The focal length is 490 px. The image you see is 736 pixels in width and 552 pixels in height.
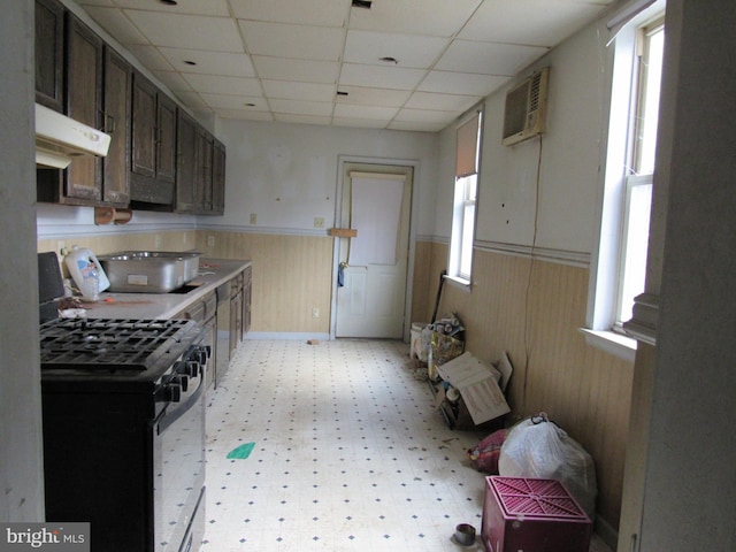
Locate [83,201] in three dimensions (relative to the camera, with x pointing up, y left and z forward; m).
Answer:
(0.33, 1.28, 2.21)

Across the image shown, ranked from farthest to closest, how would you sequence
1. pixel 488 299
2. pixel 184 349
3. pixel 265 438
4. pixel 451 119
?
1. pixel 451 119
2. pixel 488 299
3. pixel 265 438
4. pixel 184 349

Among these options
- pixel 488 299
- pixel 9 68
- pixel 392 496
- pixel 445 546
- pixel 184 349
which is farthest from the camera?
pixel 488 299

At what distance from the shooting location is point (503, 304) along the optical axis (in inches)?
139

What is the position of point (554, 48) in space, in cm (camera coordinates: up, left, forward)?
(132, -109, 287)

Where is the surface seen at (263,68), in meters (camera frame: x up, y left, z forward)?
(1.48, 0.74, 3.51)

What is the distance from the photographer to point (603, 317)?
238 centimetres

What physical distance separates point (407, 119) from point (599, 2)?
8.96 feet

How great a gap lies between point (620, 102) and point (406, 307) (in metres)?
3.81

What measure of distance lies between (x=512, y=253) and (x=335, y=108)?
7.60 feet

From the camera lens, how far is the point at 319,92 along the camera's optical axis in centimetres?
410

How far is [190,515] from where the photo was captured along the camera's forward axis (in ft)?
5.51

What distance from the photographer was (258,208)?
5.57 metres

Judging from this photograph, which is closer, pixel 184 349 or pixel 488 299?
pixel 184 349

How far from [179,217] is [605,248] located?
3.97 meters

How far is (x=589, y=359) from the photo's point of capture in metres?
2.42

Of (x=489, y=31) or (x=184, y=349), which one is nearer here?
(x=184, y=349)

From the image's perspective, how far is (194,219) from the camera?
17.7 feet

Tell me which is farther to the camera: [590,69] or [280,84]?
[280,84]

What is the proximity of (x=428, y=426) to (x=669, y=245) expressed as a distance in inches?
119

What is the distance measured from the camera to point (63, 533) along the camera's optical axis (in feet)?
3.92

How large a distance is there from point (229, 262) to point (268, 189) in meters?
1.09

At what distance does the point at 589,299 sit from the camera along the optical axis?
2422 mm
